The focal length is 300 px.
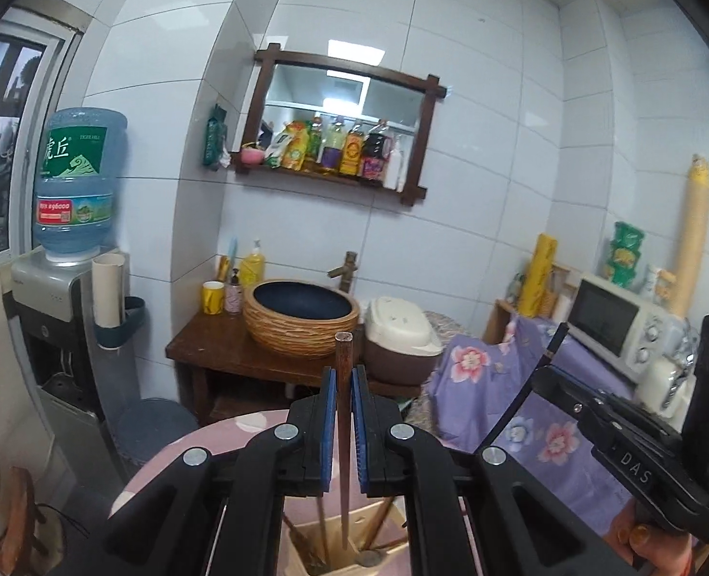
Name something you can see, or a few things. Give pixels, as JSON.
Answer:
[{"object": "long brown wooden chopstick", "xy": [344, 410]}, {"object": "pink round table", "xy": [161, 463]}]

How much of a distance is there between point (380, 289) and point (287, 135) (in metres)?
0.719

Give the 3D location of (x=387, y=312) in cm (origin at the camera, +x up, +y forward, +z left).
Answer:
(-7.0, 85.4, -9.4)

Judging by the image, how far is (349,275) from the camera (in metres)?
1.121

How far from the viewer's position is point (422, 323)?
0.828 metres

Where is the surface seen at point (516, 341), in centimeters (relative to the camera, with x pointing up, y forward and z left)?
(-21.5, 108.1, -67.1)

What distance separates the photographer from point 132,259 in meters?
0.699

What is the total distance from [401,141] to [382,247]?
0.444 m

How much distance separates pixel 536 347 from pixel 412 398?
545 mm

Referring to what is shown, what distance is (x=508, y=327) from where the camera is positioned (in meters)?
1.112

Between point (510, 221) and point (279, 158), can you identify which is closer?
point (279, 158)

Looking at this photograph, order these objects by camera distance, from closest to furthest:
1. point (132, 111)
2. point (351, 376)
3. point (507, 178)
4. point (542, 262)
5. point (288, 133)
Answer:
point (351, 376)
point (132, 111)
point (288, 133)
point (542, 262)
point (507, 178)

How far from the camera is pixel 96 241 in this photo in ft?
1.832

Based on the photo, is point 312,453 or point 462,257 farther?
point 462,257

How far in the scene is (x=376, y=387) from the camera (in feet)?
2.697

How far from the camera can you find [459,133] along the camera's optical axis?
1068 millimetres

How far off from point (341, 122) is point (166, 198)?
656 mm

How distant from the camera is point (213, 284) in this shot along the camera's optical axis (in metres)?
1.008
